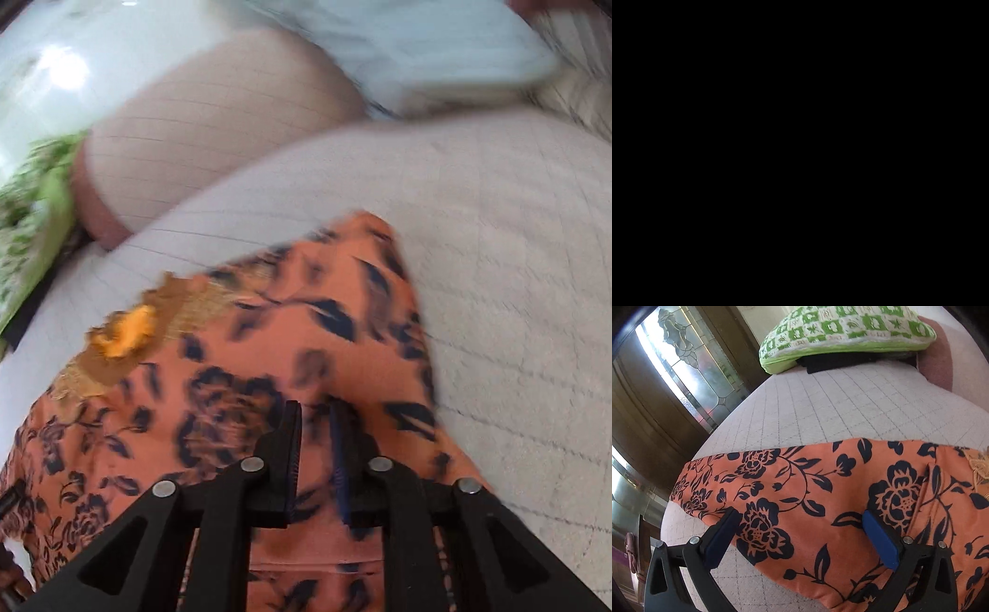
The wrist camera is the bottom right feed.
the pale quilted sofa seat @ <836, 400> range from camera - 23 centimetres
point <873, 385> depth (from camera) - 23 centimetres
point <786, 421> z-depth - 25 centimetres
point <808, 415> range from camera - 23 centimetres
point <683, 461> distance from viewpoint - 57 centimetres
